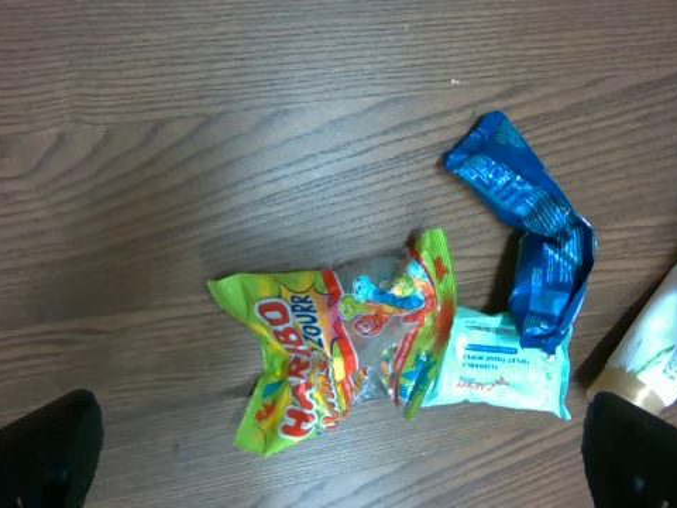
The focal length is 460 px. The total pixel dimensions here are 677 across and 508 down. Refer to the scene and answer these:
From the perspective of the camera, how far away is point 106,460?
0.324 metres

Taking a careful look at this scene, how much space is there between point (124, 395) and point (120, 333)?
0.149 ft

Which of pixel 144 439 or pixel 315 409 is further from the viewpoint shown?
pixel 144 439

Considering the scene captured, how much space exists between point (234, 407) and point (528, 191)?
26.3cm

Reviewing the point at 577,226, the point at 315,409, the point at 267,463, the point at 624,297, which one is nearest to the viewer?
the point at 315,409

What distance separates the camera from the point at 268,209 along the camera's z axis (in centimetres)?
32.4

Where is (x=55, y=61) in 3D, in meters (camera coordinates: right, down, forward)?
(-0.179, -0.122, 0.287)

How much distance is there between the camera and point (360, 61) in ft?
1.064

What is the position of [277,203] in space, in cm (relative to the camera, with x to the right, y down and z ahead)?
(-4.4, -3.5, 32.5)

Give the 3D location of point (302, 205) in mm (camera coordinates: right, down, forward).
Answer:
(-26, -35, 329)

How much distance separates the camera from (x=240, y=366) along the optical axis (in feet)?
1.096

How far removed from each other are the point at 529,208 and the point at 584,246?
0.046m

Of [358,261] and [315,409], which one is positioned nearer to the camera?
[315,409]

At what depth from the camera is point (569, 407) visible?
15.59 inches

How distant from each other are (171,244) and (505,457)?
323 mm

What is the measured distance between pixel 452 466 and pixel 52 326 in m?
0.323

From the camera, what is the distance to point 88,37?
0.948 ft

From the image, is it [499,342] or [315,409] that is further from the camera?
[499,342]

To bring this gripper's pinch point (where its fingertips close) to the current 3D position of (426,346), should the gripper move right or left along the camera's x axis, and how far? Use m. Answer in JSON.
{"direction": "right", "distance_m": 0.063}

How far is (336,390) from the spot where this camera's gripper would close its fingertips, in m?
0.200

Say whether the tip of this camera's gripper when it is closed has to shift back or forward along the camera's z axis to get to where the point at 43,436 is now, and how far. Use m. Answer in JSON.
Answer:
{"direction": "back", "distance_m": 0.017}

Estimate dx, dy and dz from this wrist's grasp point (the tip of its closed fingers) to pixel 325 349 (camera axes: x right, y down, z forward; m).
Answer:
(-0.007, 0.025, 0.187)

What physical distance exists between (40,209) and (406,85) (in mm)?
264

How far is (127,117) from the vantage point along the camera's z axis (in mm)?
299

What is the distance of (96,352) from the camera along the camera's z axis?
0.313 m

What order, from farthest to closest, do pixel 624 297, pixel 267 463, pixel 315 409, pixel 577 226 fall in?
pixel 624 297 > pixel 267 463 > pixel 577 226 > pixel 315 409

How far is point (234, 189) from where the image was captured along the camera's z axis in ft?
1.043
